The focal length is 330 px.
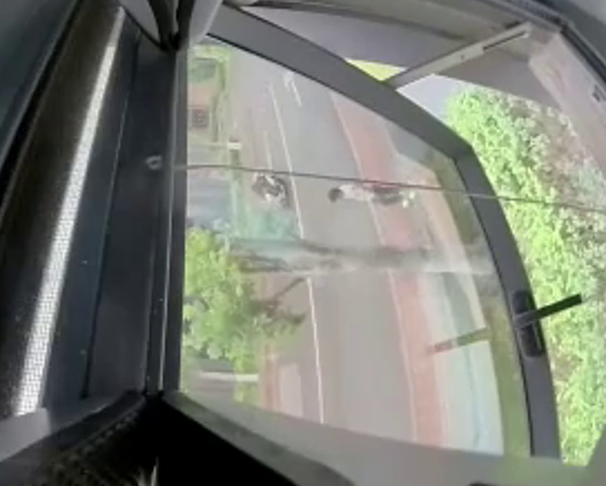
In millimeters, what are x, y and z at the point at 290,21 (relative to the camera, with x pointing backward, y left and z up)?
(-490, -5, 342)

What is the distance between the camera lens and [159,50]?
15.8 centimetres

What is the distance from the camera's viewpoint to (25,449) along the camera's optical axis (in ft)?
0.160

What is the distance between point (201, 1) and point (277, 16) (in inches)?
15.36

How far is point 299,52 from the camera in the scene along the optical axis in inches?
20.10

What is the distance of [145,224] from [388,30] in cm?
59.2

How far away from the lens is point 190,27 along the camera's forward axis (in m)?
0.158

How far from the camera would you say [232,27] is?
1.451 feet

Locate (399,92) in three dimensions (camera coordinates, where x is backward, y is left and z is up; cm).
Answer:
(-64.5, -19.5, 27.3)

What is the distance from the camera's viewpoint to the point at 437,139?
0.739 m

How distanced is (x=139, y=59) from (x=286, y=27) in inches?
16.46

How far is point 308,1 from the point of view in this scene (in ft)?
1.530

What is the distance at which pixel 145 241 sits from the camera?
119 millimetres

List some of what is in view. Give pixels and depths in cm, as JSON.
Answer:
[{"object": "screen bar", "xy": [143, 244], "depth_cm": 11.8}]
